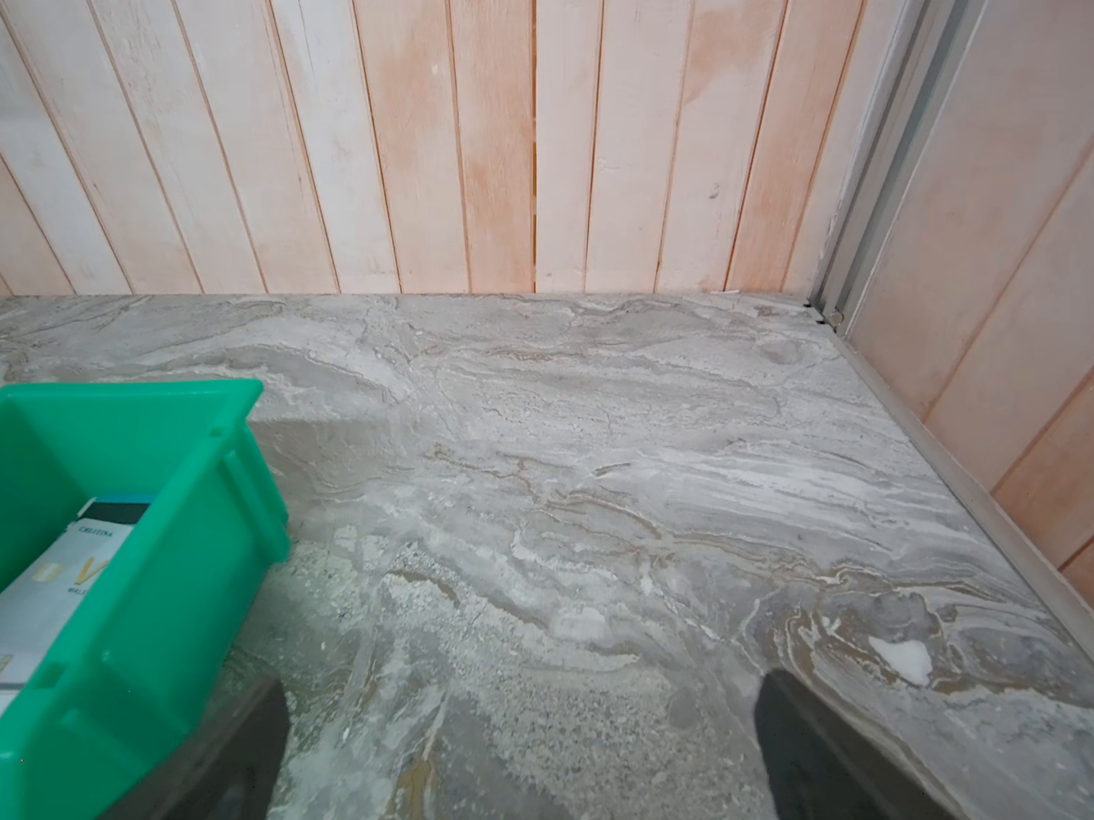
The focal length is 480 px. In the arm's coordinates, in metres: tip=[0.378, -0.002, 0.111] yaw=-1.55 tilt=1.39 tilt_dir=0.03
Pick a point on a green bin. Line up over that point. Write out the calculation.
Green bin: at (158, 636)
Where the gripper would land: below the picture
Gap right in the picture ≈ -0.124 m
Gap up in the picture ≈ 0.043 m
Picture right, in the arm's axes = (cos(yaw), sin(yaw)) = (cos(-1.55), sin(-1.55)) = (0.021, -1.000)
Picture up, in the arm's axes = (-sin(yaw), cos(yaw)) = (1.000, 0.021)
Move = gap right · picture right + gap up · picture up = -0.124 · (0.021, -1.000) + 0.043 · (1.000, 0.021) = (0.040, 0.125) m
Target = tip + move = (0.378, -0.002) + (0.040, 0.125) = (0.418, 0.123) m
Distance to move = √(0.040² + 0.125²) = 0.131 m
Lined up before moving (within 0.02 m)? 0.131 ≥ 0.02, so no
